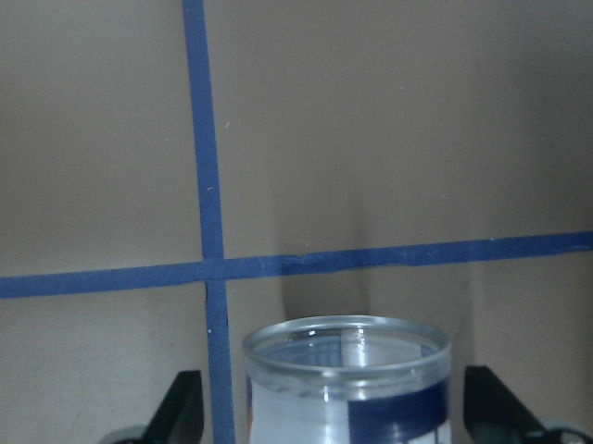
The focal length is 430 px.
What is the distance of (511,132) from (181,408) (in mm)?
183

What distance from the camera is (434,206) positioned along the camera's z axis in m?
0.202

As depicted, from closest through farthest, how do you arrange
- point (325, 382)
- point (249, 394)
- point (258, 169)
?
point (325, 382) < point (249, 394) < point (258, 169)

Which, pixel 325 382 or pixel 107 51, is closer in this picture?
pixel 325 382

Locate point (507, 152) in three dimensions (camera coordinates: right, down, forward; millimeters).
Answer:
(99, -34, 202)

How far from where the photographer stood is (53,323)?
201 mm

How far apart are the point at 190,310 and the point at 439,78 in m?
0.160

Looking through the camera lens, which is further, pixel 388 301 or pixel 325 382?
pixel 388 301

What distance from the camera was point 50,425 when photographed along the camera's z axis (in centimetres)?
20.0

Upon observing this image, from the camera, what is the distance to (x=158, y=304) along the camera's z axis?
0.201 m

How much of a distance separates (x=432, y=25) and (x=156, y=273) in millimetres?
176

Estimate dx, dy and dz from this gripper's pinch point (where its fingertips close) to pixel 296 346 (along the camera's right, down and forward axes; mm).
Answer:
(-13, -1, 37)

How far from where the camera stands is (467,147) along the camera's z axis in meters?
0.202

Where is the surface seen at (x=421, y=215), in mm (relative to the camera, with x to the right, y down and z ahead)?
(58, -4, 202)

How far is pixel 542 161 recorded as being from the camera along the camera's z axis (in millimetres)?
202

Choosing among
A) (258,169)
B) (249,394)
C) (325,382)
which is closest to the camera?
(325,382)

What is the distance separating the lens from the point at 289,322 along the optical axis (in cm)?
20.0

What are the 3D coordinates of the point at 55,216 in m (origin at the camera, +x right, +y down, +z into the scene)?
(-0.114, -0.003, 0.202)

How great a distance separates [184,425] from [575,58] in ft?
0.751

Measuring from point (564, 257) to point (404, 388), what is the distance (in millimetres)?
108

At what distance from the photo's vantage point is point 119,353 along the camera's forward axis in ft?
0.658

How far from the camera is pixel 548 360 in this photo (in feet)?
0.655

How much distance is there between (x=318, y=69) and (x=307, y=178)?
0.052 m

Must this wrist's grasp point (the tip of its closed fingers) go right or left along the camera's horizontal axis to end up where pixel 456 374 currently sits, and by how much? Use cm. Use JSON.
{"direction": "right", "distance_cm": 6.1}

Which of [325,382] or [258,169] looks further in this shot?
[258,169]

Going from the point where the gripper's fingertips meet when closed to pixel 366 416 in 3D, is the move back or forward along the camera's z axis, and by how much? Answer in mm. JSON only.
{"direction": "back", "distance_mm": 23}

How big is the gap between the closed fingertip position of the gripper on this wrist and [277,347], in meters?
0.042
